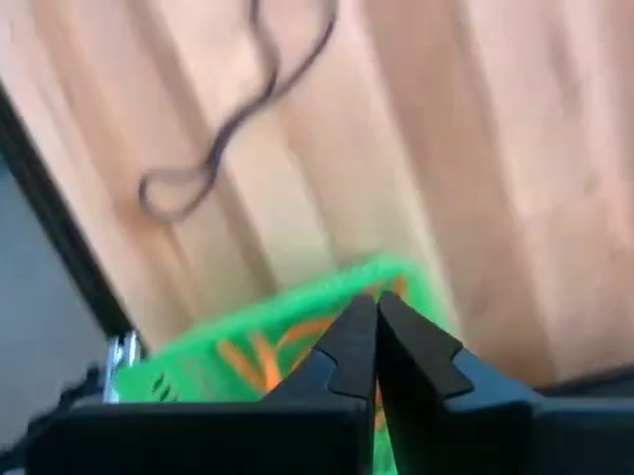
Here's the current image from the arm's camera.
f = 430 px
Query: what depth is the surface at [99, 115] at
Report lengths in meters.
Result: 0.223
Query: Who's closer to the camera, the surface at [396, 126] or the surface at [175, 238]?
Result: surface at [396, 126]
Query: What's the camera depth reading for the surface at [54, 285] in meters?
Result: 1.261
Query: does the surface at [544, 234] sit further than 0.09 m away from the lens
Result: yes
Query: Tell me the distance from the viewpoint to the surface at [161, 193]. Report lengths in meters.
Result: 0.232
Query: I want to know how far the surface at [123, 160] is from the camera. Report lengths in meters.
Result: 0.229
